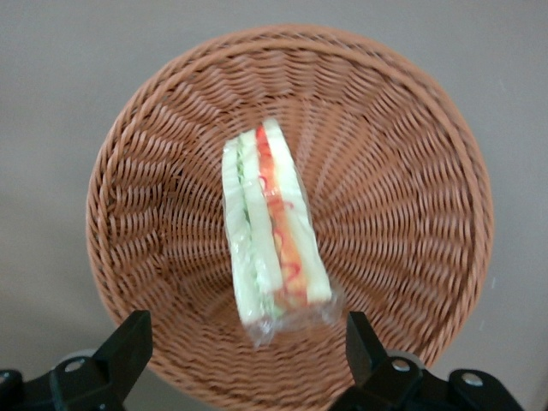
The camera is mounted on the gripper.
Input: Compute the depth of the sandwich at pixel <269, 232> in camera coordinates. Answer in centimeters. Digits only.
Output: 18.6
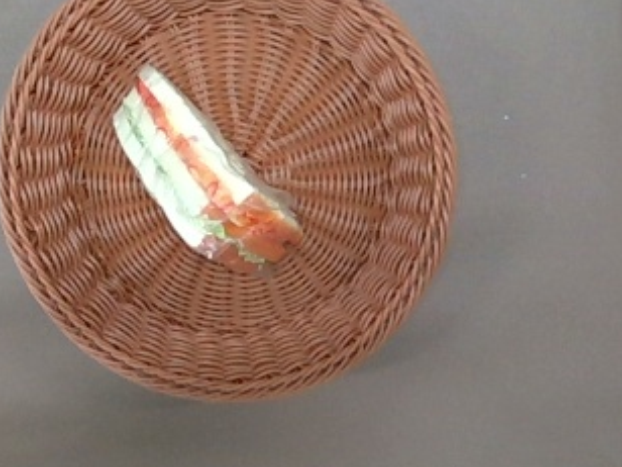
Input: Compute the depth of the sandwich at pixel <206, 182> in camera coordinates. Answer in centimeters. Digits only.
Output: 44.0
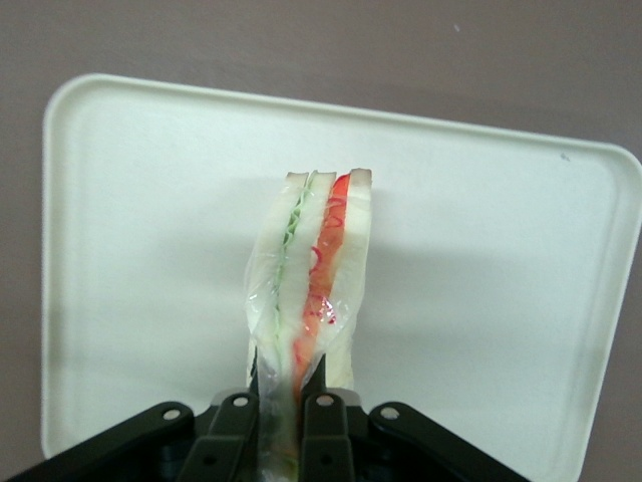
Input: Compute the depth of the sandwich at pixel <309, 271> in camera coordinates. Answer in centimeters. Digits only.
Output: 14.7
